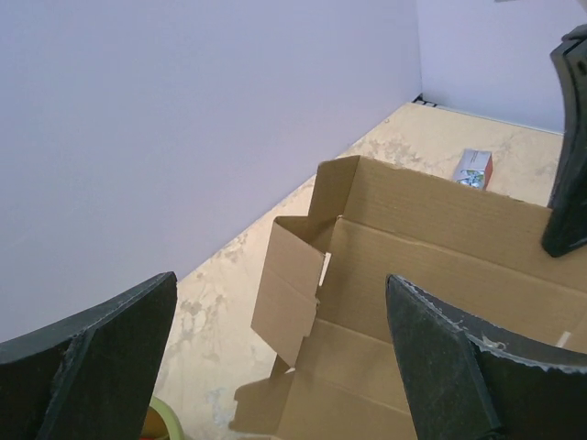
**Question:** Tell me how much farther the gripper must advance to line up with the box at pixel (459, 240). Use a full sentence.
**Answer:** The forward distance from the fingertips along the approach axis to the box at pixel (459, 240) is 2.7 in.

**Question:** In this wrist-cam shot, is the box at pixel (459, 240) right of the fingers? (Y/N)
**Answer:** Y

